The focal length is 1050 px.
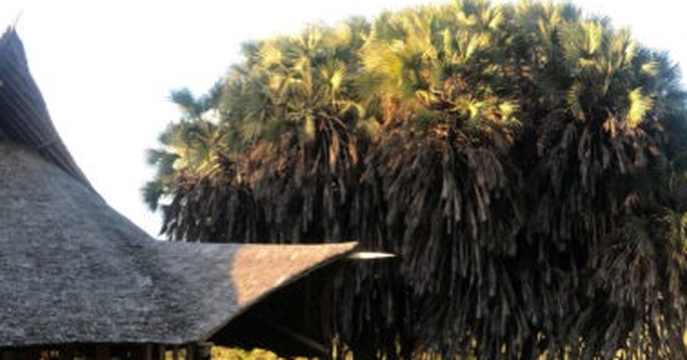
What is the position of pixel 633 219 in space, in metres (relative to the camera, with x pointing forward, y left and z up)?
(20.94, -5.53, -0.78)

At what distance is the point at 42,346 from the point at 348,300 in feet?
28.8

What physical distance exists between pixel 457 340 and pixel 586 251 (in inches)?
128

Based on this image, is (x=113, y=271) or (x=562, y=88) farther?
(x=562, y=88)

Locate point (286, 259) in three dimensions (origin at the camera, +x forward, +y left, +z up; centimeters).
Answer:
(1647, 90, -124)

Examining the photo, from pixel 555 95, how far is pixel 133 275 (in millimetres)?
9718

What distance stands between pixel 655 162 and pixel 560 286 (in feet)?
9.97

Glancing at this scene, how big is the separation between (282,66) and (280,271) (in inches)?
354

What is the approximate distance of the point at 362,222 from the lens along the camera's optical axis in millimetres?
21991

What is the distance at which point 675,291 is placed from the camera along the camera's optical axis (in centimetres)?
2051

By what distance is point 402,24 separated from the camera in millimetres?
23136

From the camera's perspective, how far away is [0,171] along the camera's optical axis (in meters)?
18.4

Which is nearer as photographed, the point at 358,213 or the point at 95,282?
the point at 95,282

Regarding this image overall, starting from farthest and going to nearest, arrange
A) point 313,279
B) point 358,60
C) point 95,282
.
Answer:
point 358,60 > point 313,279 > point 95,282

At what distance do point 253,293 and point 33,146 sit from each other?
23.1ft

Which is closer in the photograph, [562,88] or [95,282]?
[95,282]

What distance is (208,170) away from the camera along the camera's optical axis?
2418 cm

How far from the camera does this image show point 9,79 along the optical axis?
19.4 metres

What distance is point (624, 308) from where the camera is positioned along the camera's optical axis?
830 inches

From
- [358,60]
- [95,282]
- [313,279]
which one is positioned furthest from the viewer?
[358,60]

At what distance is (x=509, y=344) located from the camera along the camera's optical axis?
2164 centimetres

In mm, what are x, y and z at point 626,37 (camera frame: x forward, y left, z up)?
(22215, -5645, 2844)

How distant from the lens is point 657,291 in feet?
67.7
